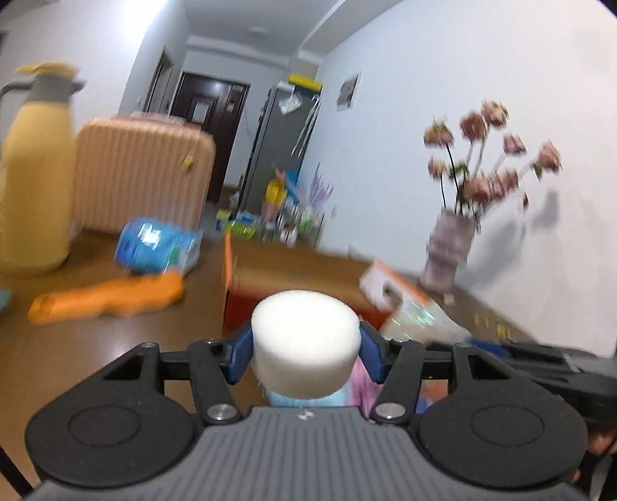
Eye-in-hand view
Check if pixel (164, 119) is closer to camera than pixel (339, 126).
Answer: Yes
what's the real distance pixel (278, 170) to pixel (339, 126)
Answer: 81.5cm
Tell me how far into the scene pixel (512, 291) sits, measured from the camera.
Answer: 73.9cm
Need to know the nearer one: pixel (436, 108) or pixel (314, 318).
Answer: Pixel (314, 318)
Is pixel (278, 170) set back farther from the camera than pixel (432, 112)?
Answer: Yes
